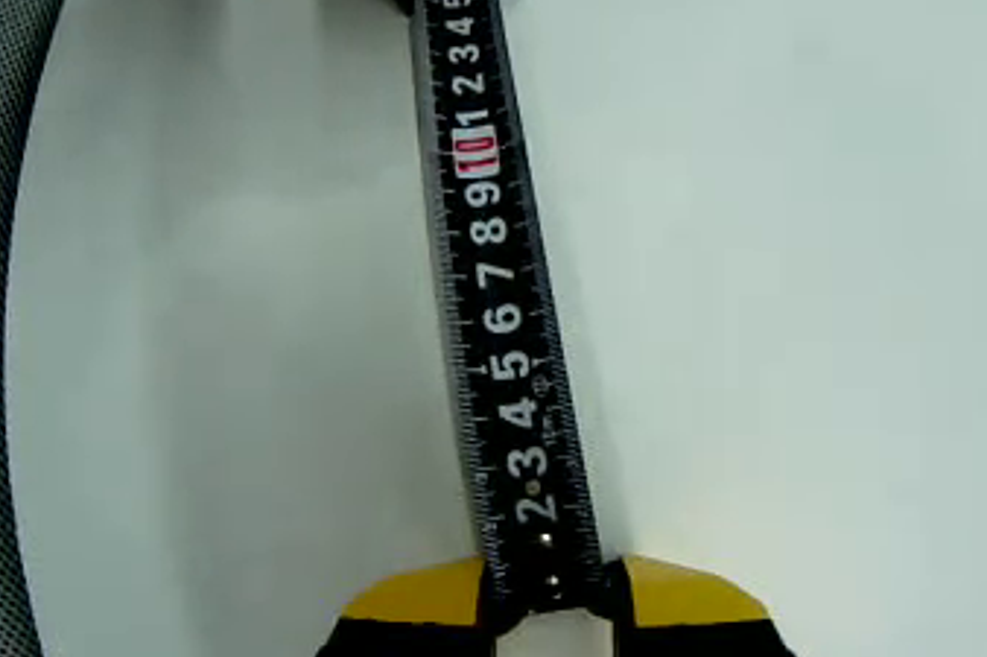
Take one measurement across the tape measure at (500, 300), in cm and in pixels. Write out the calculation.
Actual size ≈ 2.3 cm
Edges: (441, 311), (550, 291)
Size in pixels = √((550 − 441)² + (311 − 291)²) = 111 px
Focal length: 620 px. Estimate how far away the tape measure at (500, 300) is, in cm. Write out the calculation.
Distance from the camera = focal length × actual size ÷ size in pixels = 620 × 2.3 ÷ 111 = 12.8 cm
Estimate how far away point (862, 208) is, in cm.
14.4
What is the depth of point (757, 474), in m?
0.128
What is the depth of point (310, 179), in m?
0.154
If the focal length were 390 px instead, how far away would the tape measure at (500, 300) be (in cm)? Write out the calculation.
Distance from the camera = focal length × actual size ÷ size in pixels = 390 × 2.3 ÷ 111 = 8.1 cm
